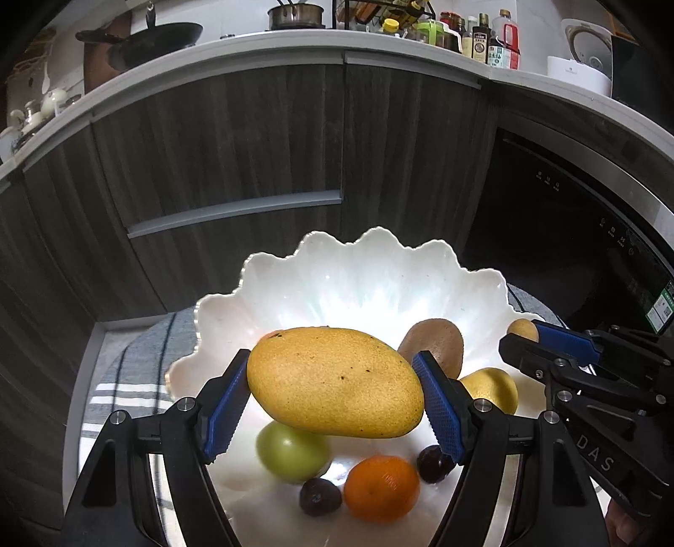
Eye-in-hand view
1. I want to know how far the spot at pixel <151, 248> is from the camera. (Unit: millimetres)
Looks like 571 millimetres.
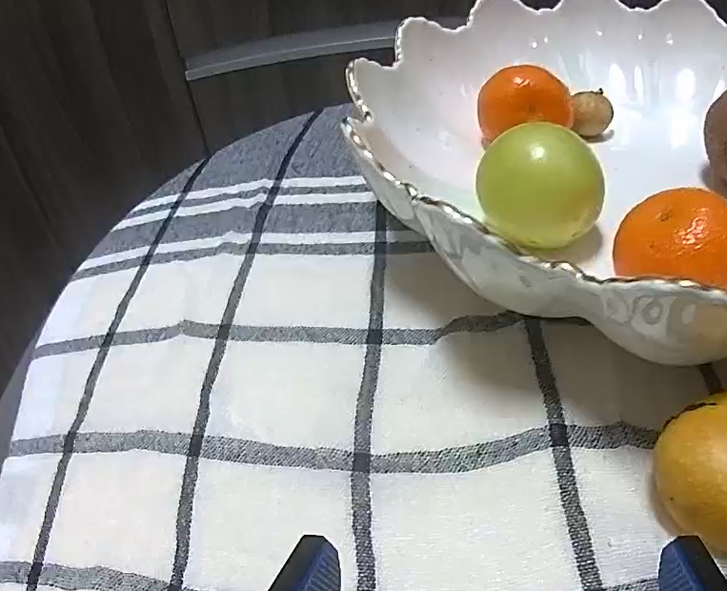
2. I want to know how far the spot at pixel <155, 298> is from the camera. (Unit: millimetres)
Looks like 260 millimetres.
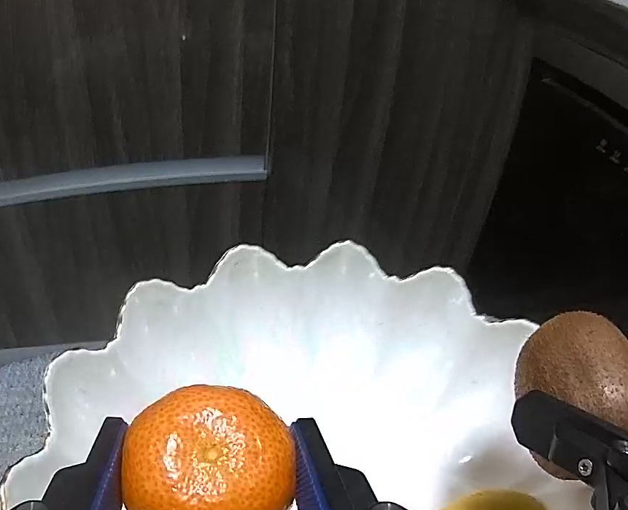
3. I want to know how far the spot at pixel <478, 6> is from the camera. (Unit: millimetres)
Looks like 567 millimetres.
